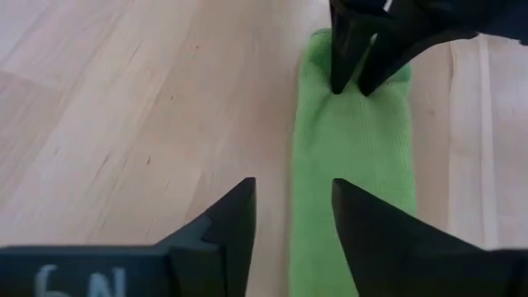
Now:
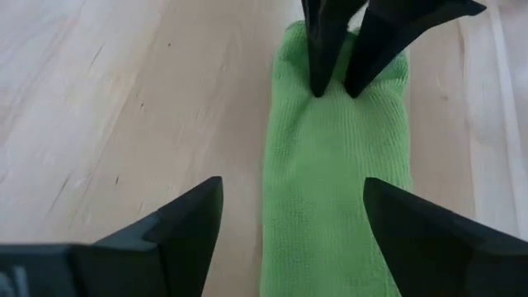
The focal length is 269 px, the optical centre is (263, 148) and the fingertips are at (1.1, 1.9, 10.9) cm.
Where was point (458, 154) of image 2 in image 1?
[439, 163]
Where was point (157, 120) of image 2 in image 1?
[184, 112]
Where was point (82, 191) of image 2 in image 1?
[119, 169]
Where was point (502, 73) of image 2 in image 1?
[484, 95]
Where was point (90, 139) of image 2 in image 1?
[127, 124]
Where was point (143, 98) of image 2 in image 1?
[173, 92]
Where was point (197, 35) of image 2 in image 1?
[223, 40]
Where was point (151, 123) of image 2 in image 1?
[179, 114]
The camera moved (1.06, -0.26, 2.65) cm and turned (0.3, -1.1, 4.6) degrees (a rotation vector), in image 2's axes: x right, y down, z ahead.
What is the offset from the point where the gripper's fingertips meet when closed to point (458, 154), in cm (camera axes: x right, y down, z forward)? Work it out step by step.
Same point in image 1: (439, 163)
Lens distortion: small
Corrected for the turn = (439, 163) rotated by (-0.3, 1.1, -4.6) degrees = (447, 150)
Parallax in x = 447 - 458 = -11 px
Pixels from centre = 447 - 263 = 184 px
Depth = (focal length * move right - pixels from centre * move ahead) / parallax = (269 * 1.06 - 184 * 2.65) / (-11) = (285.14 - 487.6) / (-11) = -202.46 / (-11) = 18.4 cm
Right of the camera ~ 13.5 cm
Down from the camera ~ 0.4 cm
From the fingertips = (right, down, depth) - fingertips = (13.5, 0.4, 18.4) - (1.1, 1.9, 10.9) = (12.4, -1.5, 7.5) cm
Between the fingers? no
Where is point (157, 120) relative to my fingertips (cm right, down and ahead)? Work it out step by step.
Same point in image 1: (184, 112)
Lens distortion: small
Corrected for the turn = (184, 112) rotated by (-0.3, 1.1, -4.6) degrees = (187, 120)
Parallax in x = 187 - 157 = 30 px
Pixels from centre = 187 - 263 = -76 px
Depth = (focal length * move right - pixels from centre * move ahead) / parallax = (269 * 1.06 - (-76) * 2.65) / 30 = (285.14 - (-201.4)) / 30 = 486.54 / 30 = 16.2 cm
Right of the camera = (x - centre x) * depth / focal length = (157 - 263) * 16.2 / 269 = -6.4 cm
Down from the camera = (y - centre y) * depth / focal length = (120 - 148) * 16.2 / 269 = -1.7 cm
From the fingertips = (right, down, depth) - fingertips = (-6.4, -1.7, 16.2) - (1.1, 1.9, 10.9) = (-7.5, -3.6, 5.3) cm
Between the fingers? no
